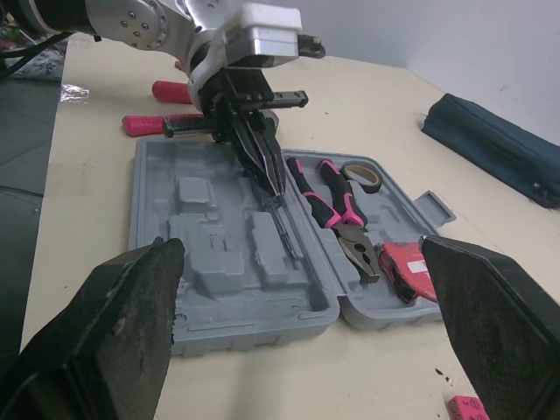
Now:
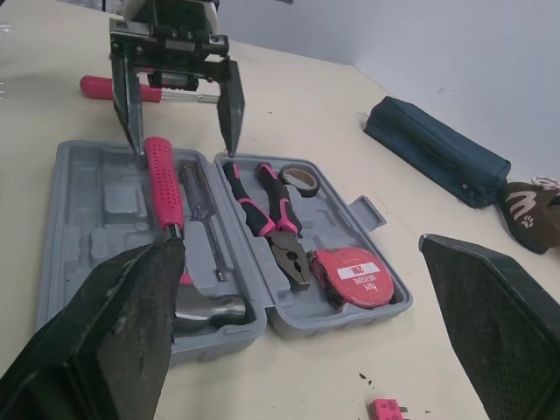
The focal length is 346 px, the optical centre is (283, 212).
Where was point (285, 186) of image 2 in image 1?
[348, 182]
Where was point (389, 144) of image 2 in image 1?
[450, 143]
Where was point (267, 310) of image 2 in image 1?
[339, 298]
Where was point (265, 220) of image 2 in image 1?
[331, 213]
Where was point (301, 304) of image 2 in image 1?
[370, 296]
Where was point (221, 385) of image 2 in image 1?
[295, 370]
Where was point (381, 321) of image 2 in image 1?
hidden
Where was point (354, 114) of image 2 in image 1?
[411, 114]
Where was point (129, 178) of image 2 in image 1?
[199, 172]
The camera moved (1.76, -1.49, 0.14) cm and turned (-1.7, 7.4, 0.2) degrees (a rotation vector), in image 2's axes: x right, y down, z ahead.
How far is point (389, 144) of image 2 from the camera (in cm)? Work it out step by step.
Same point in image 1: (450, 143)
Lens distortion: small
Without the rotation = (450, 143) rotated by (1.7, -7.4, -0.2) degrees = (398, 136)
Parallax in x = 398 - 389 = 9 px, too small to triangulate
Depth by eye ~ 58.7 cm
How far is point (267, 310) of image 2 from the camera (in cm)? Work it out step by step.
Same point in image 1: (339, 298)
Lens distortion: small
Without the rotation = (339, 298) rotated by (1.7, -7.4, -0.2) degrees = (294, 286)
Parallax in x = 294 - 267 = 27 px
Pixels from centre = 294 - 283 = 11 px
Depth = (focal length * move right - pixels from centre * move ahead) / parallax = (346 * 1.76 - 11 * 0.14) / 27 = (608.96 - 1.54) / 27 = 607.42 / 27 = 22.5 cm
